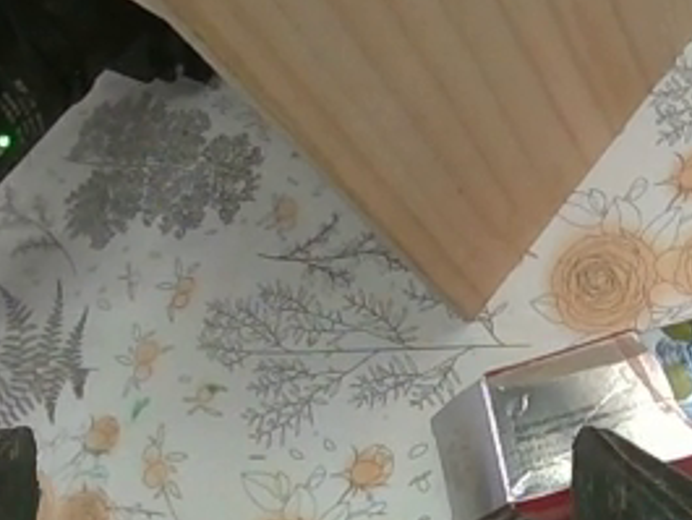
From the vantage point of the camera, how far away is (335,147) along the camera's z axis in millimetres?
304

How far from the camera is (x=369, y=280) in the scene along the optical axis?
44.4 centimetres

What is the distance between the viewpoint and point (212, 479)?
0.438 m

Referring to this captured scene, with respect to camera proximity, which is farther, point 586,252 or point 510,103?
point 586,252

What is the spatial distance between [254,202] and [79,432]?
13.7cm

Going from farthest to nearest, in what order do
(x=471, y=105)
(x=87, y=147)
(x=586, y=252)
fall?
1. (x=87, y=147)
2. (x=586, y=252)
3. (x=471, y=105)

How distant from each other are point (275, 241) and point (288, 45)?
209 millimetres

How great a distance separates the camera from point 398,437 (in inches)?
16.08

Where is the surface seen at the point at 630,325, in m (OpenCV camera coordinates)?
(0.106, 0.025, 0.386)

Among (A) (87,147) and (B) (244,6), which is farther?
(A) (87,147)

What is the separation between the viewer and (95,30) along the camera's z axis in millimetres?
441

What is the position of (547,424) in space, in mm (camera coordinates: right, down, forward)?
(67, 55, 344)

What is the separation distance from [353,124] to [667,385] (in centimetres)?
13.2

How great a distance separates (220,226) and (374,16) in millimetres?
221

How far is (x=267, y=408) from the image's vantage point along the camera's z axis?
440 millimetres

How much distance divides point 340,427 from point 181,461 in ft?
0.258

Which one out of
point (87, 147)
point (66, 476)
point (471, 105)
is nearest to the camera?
point (471, 105)

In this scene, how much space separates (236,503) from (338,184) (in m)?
0.175

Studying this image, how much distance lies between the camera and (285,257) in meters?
0.469

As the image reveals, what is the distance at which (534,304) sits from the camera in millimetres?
406

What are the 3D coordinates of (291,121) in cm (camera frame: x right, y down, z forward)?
(-1.5, -3.8, 28.6)

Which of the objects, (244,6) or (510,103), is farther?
(510,103)

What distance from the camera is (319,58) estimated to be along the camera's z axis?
282mm
